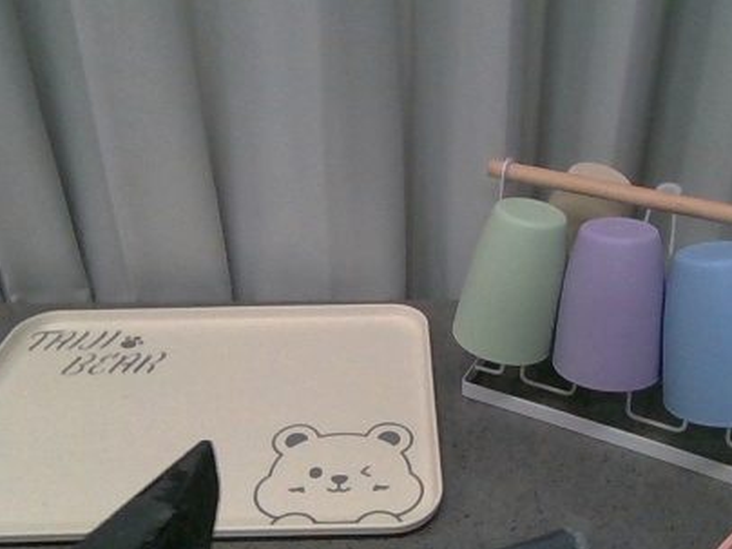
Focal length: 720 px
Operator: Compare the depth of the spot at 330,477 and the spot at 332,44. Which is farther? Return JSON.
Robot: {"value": "spot at 332,44"}
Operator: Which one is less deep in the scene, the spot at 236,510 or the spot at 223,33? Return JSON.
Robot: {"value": "spot at 236,510"}
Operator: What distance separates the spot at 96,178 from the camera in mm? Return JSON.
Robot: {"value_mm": 682}
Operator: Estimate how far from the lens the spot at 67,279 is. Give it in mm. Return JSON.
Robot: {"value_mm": 729}
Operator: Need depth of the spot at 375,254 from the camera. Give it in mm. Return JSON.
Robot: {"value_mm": 711}
